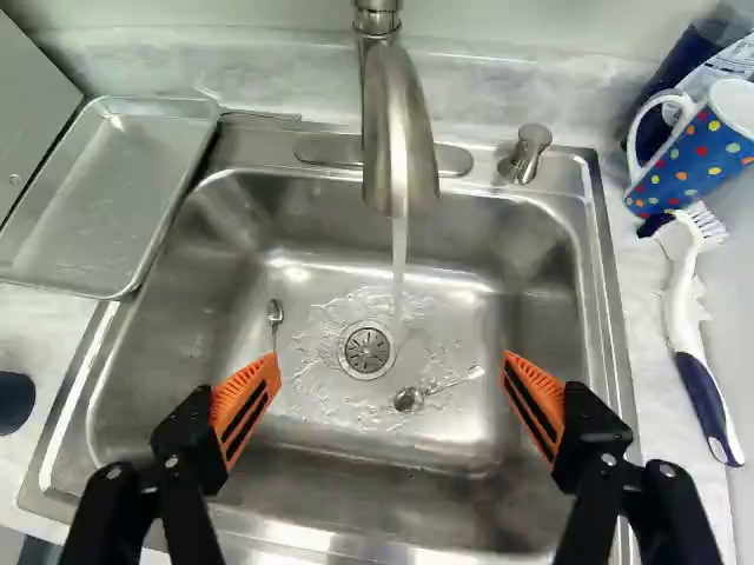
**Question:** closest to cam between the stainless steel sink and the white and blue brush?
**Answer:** white and blue brush

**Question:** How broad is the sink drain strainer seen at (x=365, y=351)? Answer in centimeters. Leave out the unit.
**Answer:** 10.4

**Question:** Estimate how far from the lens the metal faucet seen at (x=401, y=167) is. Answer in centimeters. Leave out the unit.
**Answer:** 17.1

